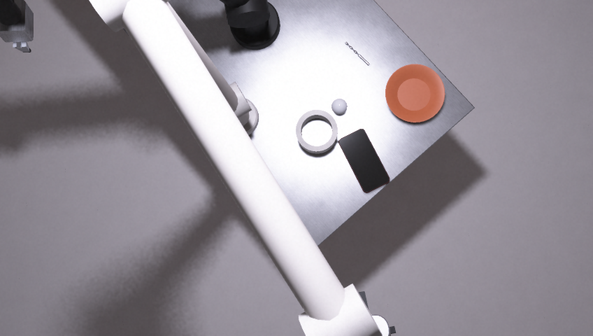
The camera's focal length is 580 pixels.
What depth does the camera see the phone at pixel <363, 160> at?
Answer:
Looks like 5 ft.
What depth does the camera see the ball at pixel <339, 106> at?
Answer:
Looks like 5 ft.
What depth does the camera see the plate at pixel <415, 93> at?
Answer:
Looks like 5 ft.
